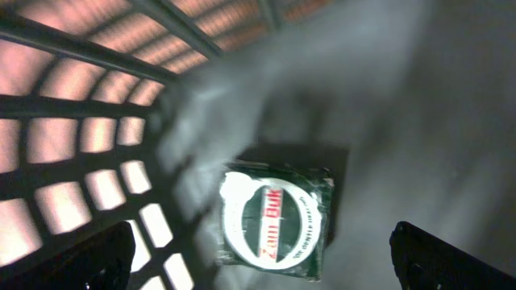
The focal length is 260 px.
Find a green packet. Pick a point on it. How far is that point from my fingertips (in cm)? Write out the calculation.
Where the fingertips would meet: pixel (257, 237), depth: about 9.5 cm
Green packet: pixel (276, 197), depth: about 14.8 cm
Ahead = object depth - fingertip depth = 14.8 - 9.5 = 5.3 cm
Right of the fingertips: about 1.1 cm
Down from the fingertips: about -0.4 cm
Straight-line distance = sqrt(ahead^2 + right^2 + down^2) = sqrt(5.3^2 + 1.1^2 + (-0.4)^2) = 5.4 cm
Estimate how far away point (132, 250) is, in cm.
9.6
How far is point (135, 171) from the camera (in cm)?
15.5
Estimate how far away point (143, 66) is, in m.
0.12
